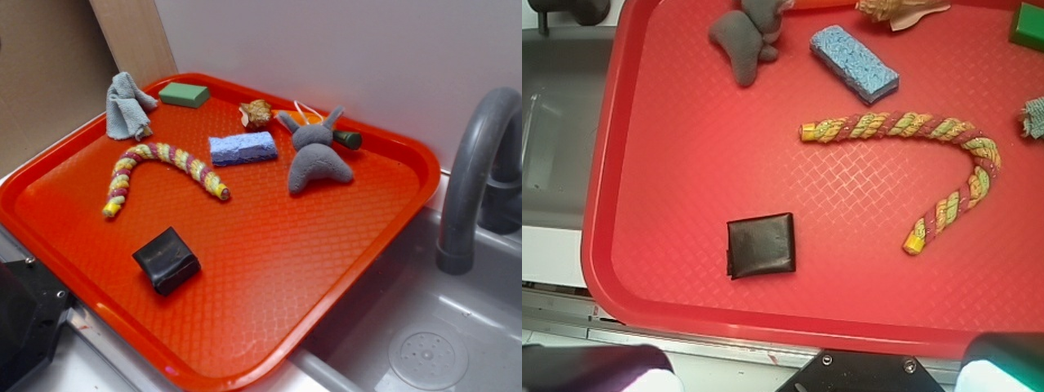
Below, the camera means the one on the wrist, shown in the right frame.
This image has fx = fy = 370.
Going straight from the grey plush toy at column 749, row 33 to the black box at column 762, row 246 covers 16.0 cm.
The width across the black box at column 762, row 246 works out to 4.8 cm.
The straight-line distance between the blue sponge at column 854, row 62 and the shell at column 898, row 8 is 5.8 cm.
